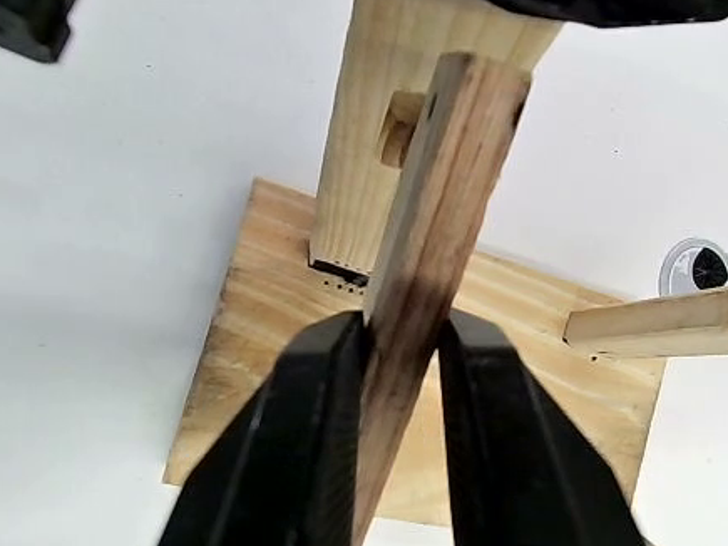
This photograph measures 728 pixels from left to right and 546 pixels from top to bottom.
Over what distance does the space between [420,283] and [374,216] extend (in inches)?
2.88

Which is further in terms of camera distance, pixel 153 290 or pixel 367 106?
pixel 153 290

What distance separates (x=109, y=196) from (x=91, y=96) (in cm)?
4.5

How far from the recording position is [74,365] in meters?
0.238

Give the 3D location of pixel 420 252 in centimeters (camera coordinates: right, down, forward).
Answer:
(1.1, -0.4, 9.4)

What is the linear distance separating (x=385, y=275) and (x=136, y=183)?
18.4 cm

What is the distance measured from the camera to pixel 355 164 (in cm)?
14.4

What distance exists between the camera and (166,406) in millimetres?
245

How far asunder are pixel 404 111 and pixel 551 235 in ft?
0.644

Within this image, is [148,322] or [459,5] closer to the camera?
[459,5]

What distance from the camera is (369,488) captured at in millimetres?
110

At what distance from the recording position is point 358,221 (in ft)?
0.560

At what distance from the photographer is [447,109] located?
0.290 feet

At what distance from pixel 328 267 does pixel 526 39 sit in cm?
16.1

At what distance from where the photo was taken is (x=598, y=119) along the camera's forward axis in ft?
0.950

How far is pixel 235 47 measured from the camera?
25.1 centimetres

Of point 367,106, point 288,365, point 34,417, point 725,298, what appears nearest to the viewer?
point 288,365

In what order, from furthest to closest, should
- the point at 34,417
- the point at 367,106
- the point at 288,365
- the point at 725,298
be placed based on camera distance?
the point at 34,417, the point at 725,298, the point at 367,106, the point at 288,365

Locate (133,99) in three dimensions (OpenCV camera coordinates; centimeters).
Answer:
(-10.4, -7.9, 24.2)

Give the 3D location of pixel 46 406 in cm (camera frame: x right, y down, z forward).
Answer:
(-13.6, 5.7, 23.6)

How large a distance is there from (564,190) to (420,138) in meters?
0.219

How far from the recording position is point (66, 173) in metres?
0.236
